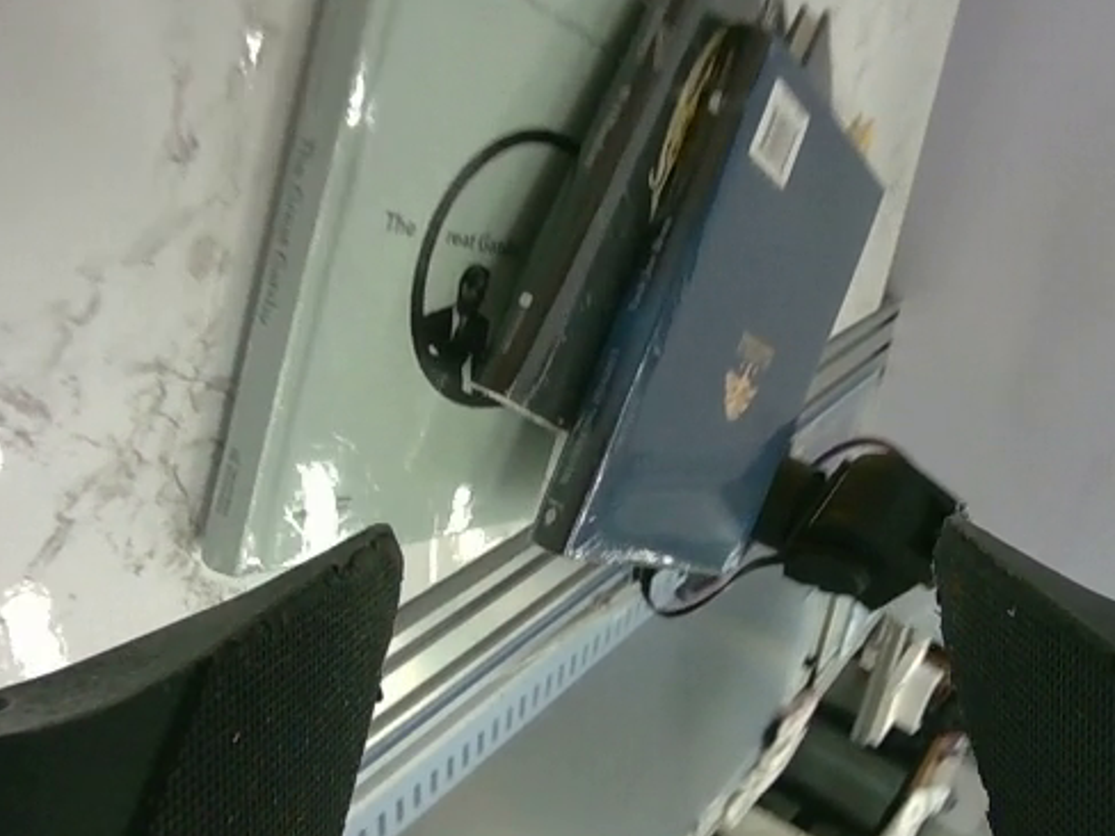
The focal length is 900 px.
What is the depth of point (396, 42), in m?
0.244
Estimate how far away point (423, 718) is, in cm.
41.9
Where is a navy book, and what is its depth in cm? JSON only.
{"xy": [675, 448], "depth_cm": 37.5}
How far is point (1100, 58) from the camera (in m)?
0.655
